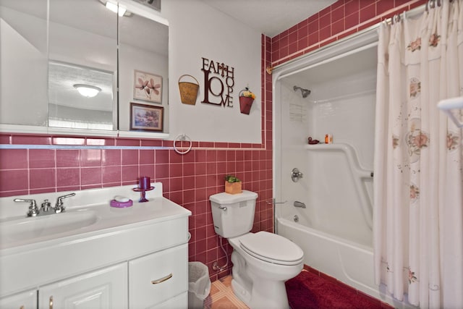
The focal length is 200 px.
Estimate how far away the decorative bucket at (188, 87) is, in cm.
155.8
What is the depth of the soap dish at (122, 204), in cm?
118.6
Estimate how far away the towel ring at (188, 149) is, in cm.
154.7
